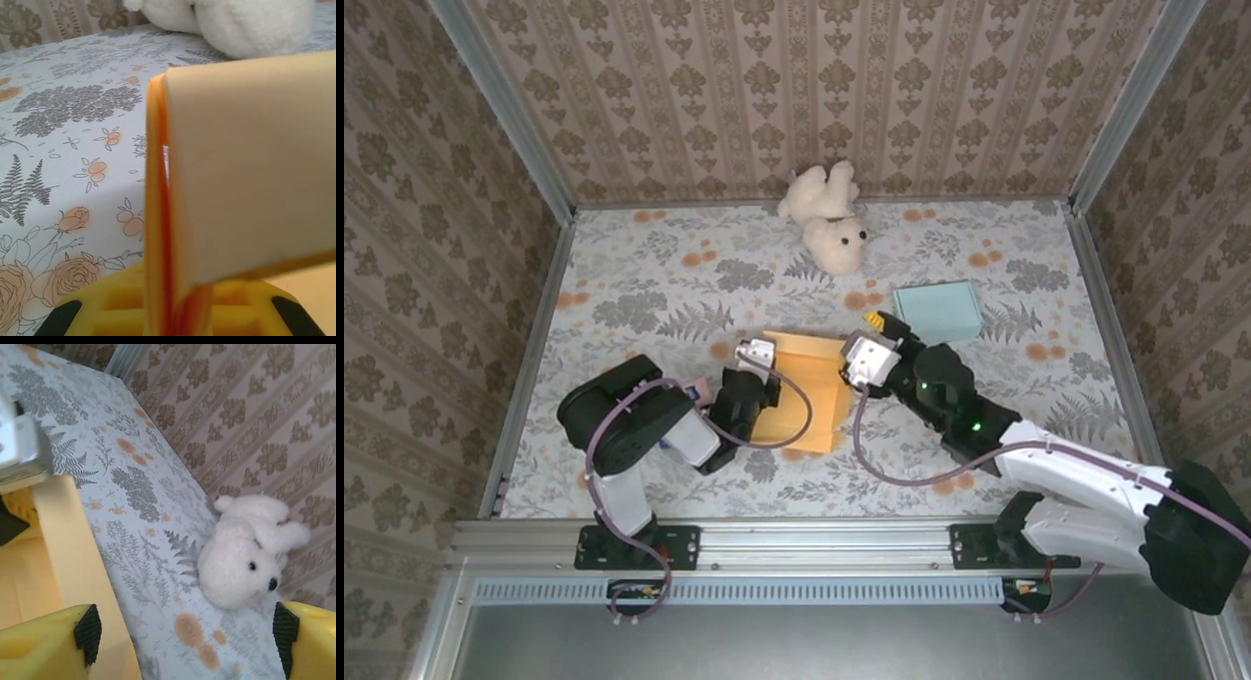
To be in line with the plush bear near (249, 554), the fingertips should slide 9.4 centimeters right.
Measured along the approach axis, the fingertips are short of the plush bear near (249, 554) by 25.9 centimeters.
